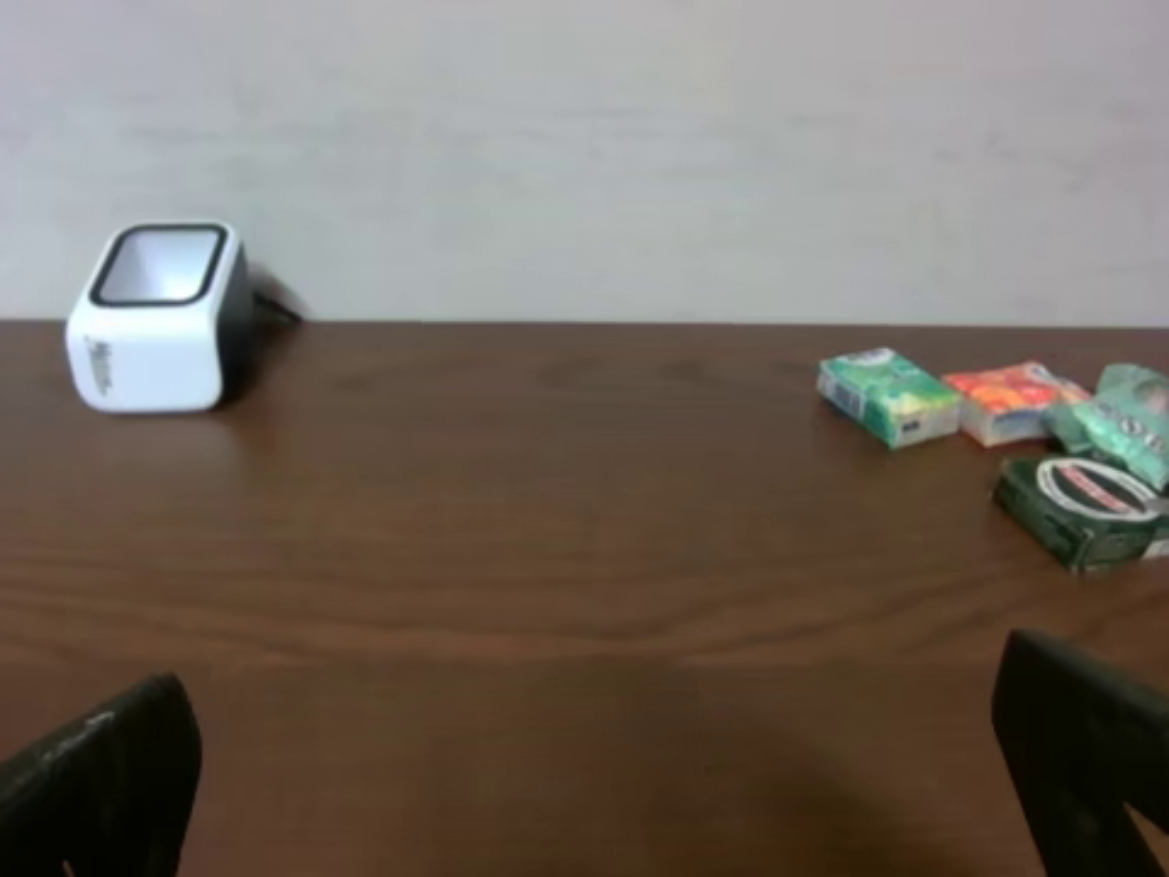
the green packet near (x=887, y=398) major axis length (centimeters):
8
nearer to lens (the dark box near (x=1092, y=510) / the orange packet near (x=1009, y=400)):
dark box
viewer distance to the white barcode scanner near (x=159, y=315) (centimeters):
47
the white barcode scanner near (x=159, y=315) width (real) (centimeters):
11
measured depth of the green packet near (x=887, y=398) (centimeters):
46
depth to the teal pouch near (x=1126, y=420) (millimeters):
433
